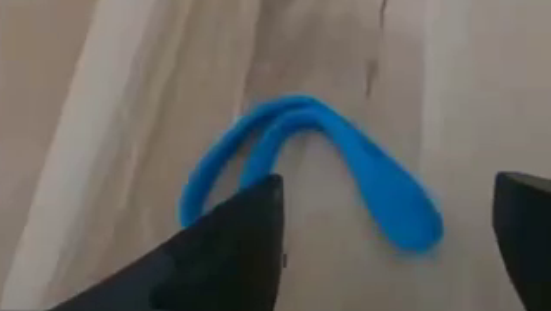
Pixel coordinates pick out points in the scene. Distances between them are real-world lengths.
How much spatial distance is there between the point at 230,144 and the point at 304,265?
3.2 cm

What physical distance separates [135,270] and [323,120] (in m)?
0.068

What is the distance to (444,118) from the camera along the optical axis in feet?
0.426

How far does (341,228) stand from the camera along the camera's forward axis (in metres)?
0.125

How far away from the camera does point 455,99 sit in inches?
5.16

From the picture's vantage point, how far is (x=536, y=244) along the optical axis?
84mm

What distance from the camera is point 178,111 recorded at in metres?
0.138

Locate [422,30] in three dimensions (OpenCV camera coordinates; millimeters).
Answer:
(38, -32, 138)

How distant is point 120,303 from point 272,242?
3.5cm

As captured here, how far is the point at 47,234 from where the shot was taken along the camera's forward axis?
5.21 inches

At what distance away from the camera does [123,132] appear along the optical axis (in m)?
0.138

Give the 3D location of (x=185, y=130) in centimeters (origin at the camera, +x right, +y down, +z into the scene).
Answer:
(-2.1, -0.6, 13.6)

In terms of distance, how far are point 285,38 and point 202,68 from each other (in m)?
0.022

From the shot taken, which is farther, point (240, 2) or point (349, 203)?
point (240, 2)

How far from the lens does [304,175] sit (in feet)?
0.425

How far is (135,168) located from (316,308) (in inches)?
2.06

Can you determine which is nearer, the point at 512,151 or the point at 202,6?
the point at 512,151

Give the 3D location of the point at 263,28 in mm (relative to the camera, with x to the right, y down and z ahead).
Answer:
(-3, -33, 143)

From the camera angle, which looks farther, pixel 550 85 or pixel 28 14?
pixel 28 14

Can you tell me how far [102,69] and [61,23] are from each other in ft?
0.063

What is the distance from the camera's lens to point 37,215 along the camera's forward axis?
13.4 cm
